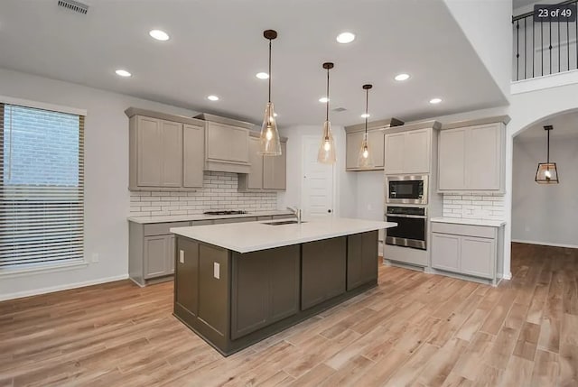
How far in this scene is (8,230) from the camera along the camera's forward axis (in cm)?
350

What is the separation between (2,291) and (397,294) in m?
4.69

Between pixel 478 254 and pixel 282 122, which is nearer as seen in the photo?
pixel 478 254

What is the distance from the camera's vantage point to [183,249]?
9.78 feet

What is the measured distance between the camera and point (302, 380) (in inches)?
83.0

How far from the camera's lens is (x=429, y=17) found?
2.33m

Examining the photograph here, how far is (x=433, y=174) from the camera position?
4.91 metres

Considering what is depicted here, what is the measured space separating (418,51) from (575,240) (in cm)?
730

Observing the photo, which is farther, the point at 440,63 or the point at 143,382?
the point at 440,63

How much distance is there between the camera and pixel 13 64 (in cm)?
335

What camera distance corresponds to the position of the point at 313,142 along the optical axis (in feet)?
19.9

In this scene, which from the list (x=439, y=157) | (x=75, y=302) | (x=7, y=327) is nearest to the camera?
(x=7, y=327)

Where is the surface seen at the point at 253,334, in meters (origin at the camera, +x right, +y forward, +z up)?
(-0.31, 2.61, -1.21)

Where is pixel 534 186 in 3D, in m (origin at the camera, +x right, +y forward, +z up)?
(6.16, 7.64, 0.18)

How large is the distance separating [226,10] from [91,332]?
2971mm

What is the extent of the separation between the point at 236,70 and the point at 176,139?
65.6 inches

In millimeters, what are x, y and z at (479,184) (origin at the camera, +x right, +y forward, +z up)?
(2868, 4594, 136)

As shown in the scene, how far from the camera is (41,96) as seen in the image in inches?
146

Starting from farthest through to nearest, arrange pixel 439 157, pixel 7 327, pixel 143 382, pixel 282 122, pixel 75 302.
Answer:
pixel 282 122, pixel 439 157, pixel 75 302, pixel 7 327, pixel 143 382

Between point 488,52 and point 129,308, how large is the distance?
4826mm

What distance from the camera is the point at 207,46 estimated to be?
2834mm

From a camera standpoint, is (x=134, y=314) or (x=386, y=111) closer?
(x=134, y=314)

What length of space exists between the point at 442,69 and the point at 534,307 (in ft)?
9.41
